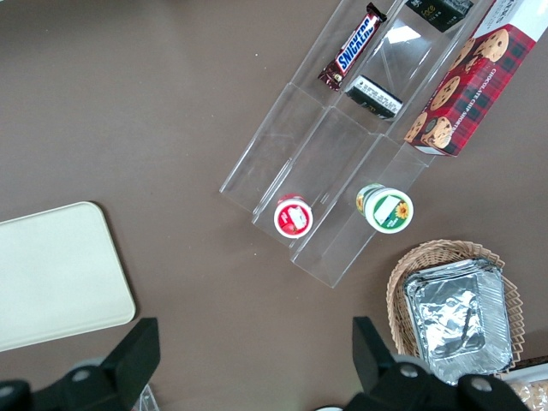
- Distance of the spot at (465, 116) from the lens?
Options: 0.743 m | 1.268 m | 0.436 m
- 0.436 m
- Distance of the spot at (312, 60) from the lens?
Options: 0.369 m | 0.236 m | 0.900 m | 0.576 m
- 0.576 m
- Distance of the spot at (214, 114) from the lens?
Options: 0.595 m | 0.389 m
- 0.595 m
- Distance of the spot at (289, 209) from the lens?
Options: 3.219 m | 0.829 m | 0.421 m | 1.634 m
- 0.421 m
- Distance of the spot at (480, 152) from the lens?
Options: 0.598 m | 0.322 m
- 0.598 m
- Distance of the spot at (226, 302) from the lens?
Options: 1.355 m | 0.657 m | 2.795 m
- 0.657 m
